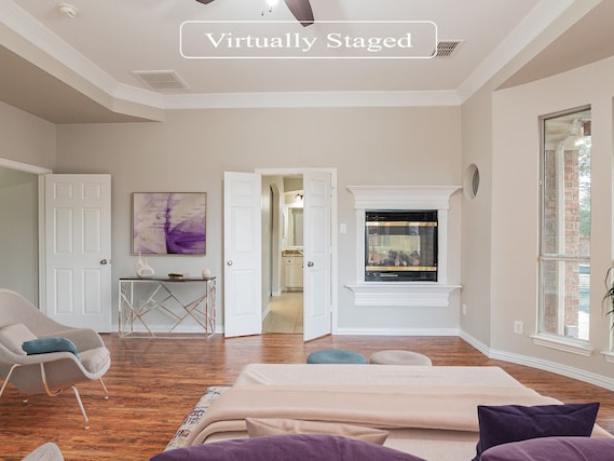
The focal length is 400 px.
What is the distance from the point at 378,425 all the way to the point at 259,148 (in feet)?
13.3

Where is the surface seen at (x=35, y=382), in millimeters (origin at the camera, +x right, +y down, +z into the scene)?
(-1804, 1010, 2656)

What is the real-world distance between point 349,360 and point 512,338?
85.3 inches

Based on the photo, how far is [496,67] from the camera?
3967mm

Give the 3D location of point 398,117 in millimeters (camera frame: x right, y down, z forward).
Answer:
(1148, -1418, 5013)

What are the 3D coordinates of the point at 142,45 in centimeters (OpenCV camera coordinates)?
(-152, -171, 372)

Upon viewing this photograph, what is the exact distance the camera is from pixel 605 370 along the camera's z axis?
336cm

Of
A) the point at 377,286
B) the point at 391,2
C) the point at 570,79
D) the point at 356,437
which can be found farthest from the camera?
the point at 377,286

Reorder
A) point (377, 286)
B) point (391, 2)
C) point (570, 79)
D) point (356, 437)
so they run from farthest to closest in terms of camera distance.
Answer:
point (377, 286) → point (570, 79) → point (391, 2) → point (356, 437)

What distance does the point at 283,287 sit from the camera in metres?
9.01

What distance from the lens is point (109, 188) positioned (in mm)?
5052

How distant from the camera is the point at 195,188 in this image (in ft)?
16.9

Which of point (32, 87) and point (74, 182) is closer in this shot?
point (32, 87)

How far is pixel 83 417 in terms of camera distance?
2787 millimetres

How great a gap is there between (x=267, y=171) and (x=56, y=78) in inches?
94.1

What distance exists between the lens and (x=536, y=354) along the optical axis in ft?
12.8

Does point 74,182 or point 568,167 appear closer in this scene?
point 568,167

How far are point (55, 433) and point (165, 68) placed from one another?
3.44 m

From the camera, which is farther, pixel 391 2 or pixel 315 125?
pixel 315 125

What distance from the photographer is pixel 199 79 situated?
4.51 meters

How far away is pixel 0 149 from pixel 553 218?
5767 mm

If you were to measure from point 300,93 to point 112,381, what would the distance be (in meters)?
3.72

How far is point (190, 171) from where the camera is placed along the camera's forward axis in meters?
5.15
